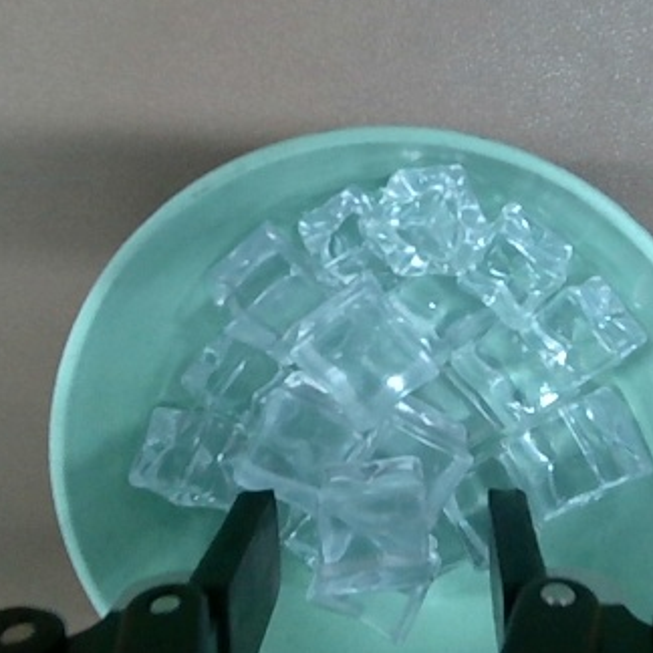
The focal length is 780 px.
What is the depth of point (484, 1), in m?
0.186
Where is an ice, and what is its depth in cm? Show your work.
Position in the image: (424, 224)
Edge pixels: (361, 223), (484, 217)
Size in the image = √((484 - 361)² + (223 - 217)²) = 123 px
Actual size ≈ 2.6 cm
Depth = focal length · actual size / size in the image = 780 · 2.6 / 123 = 16.5 cm
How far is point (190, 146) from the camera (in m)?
0.193
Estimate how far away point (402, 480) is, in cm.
17.4
